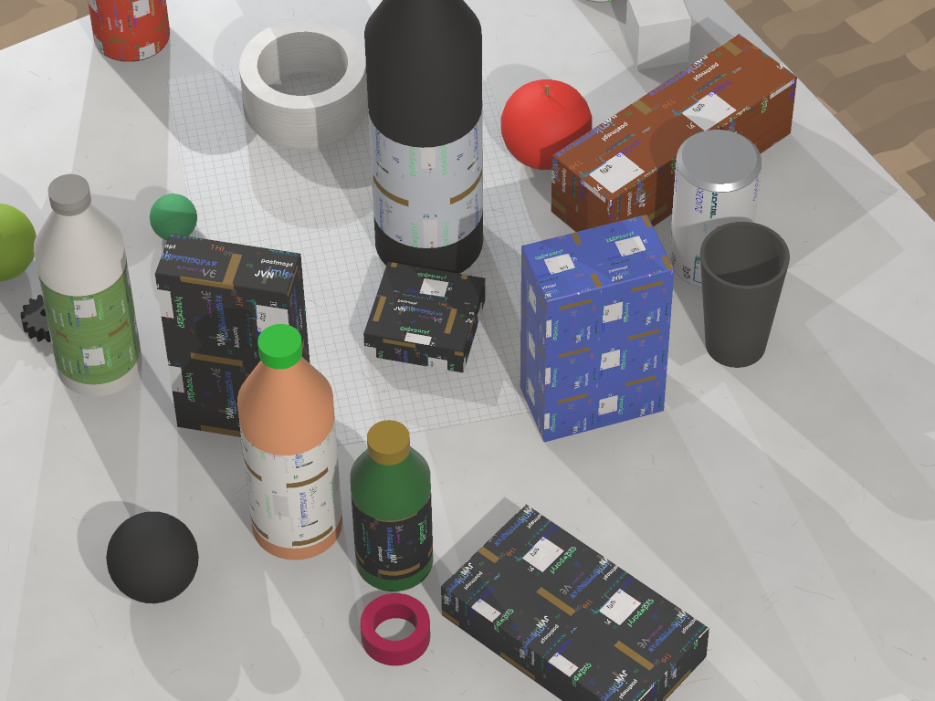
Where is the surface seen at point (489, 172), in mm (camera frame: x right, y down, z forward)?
(19, -147, 2288)

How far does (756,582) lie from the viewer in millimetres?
2024

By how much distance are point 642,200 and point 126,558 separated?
1.721ft

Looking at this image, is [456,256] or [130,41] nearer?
[456,256]

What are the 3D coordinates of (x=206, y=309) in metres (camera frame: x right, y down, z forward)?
(-0.189, -0.029, 2.001)

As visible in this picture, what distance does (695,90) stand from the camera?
2251 mm

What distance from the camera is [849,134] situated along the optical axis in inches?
91.03

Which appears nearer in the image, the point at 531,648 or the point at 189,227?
the point at 531,648

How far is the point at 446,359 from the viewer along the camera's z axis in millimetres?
2143

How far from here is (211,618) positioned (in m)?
2.009

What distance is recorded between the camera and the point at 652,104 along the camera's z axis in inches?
88.24

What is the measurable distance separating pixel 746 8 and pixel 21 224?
1556 millimetres

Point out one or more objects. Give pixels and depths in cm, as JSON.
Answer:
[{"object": "bottle", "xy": [289, 450], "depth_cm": 193.8}]

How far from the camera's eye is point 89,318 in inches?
81.44

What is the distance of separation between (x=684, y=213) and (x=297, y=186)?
33.7 cm

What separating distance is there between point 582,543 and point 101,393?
406 mm

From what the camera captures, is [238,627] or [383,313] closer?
[238,627]

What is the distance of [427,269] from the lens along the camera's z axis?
85.94 inches
